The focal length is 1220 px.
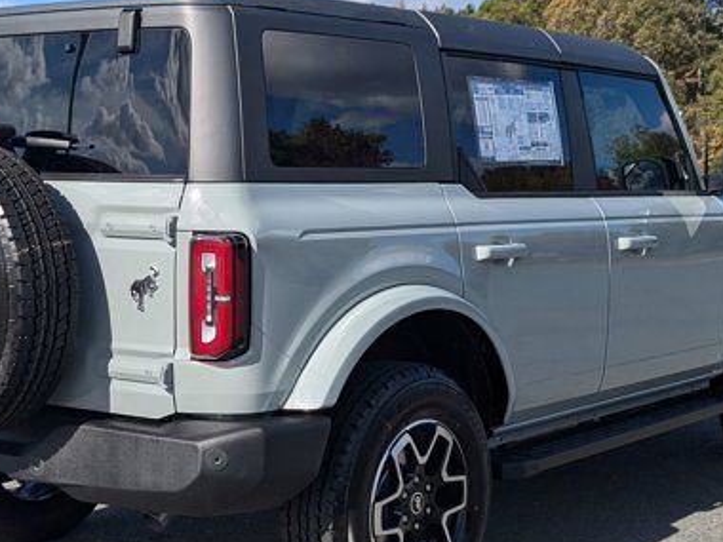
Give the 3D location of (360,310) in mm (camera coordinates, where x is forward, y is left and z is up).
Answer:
(3777, 3, -124)

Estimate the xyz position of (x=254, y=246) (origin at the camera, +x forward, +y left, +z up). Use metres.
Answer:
(3.49, 0.31, 0.07)

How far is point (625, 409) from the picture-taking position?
5.22 meters

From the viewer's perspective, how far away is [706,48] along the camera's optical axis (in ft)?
175

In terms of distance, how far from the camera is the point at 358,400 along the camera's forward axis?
3803 mm

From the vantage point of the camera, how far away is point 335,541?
146 inches

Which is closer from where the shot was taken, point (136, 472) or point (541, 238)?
point (136, 472)

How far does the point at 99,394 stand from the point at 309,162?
3.13ft

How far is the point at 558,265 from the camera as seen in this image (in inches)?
181

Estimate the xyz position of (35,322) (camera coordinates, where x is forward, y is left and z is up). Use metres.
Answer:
(3.50, 0.93, -0.15)

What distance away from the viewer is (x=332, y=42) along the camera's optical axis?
13.2 feet

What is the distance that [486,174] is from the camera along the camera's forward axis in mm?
4475

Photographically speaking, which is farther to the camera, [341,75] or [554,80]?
[554,80]

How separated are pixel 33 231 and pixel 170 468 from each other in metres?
0.78

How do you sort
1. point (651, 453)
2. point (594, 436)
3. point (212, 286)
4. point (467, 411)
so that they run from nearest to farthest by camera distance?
1. point (212, 286)
2. point (467, 411)
3. point (594, 436)
4. point (651, 453)

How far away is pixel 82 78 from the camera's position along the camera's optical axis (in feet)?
12.8

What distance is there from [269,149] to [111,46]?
0.63 m

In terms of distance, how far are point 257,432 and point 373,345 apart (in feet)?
2.36

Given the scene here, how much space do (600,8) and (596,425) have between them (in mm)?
47428

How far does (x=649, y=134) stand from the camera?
552cm

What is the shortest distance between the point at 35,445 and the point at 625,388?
257 cm

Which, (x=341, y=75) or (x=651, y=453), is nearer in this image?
(x=341, y=75)

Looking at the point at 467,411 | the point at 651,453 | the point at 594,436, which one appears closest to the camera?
the point at 467,411
